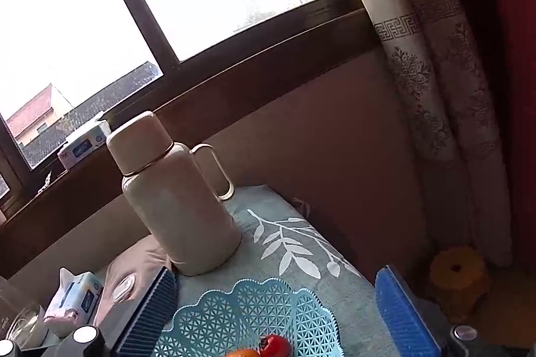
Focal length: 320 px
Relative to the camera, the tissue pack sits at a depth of 0.464 m.
